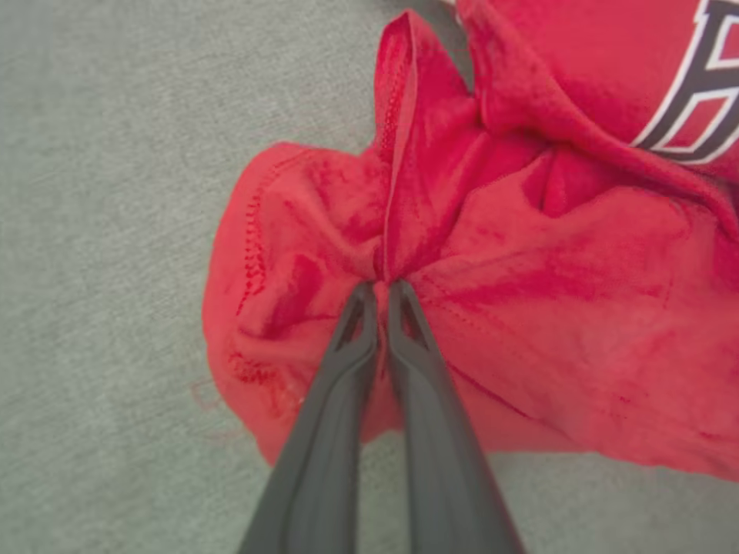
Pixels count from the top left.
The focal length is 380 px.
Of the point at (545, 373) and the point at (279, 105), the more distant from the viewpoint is the point at (279, 105).
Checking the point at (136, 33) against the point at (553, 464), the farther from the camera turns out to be the point at (136, 33).
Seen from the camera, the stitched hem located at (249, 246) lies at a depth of 0.125 metres.
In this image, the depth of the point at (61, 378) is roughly 0.139 metres.
